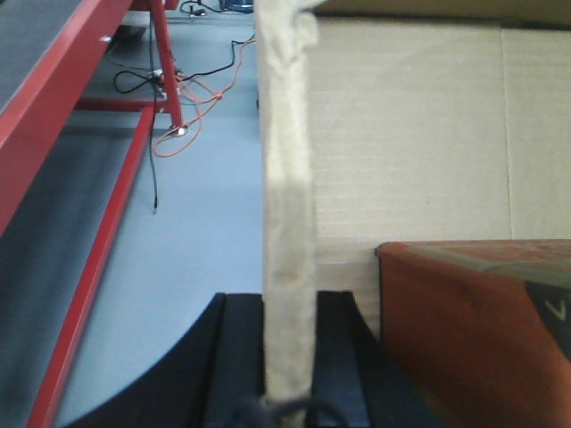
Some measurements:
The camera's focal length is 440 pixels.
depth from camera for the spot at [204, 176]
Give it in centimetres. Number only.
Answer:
169.5
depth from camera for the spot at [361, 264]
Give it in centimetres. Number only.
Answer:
26.5
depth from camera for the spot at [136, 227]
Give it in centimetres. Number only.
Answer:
157.6
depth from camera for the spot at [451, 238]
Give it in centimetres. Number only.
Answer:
27.1
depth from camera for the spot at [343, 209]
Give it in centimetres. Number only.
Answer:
26.6
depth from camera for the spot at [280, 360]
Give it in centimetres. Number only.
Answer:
8.4
